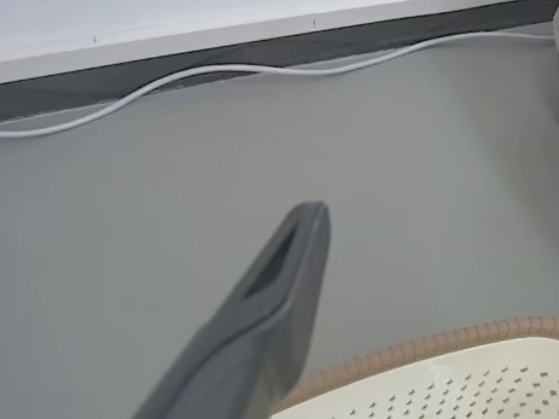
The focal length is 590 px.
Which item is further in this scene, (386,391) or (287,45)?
(287,45)

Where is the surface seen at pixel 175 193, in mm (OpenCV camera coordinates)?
(-83, -13, 525)

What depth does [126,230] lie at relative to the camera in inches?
19.95

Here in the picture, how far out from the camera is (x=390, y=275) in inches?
18.74

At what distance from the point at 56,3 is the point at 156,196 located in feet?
0.580

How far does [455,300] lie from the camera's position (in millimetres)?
463

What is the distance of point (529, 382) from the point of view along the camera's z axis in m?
0.338

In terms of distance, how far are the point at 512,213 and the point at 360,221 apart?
0.465 ft

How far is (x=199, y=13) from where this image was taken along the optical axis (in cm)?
55.7

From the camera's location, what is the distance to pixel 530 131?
0.565m

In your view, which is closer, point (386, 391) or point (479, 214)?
point (386, 391)

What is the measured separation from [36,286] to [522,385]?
0.352m

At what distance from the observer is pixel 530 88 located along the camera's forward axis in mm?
600

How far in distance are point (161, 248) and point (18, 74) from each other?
19.8 cm

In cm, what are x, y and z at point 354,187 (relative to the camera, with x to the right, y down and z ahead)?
(6.7, -1.9, 52.8)

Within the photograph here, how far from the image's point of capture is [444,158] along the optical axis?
54.5 cm

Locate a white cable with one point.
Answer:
[138,92]
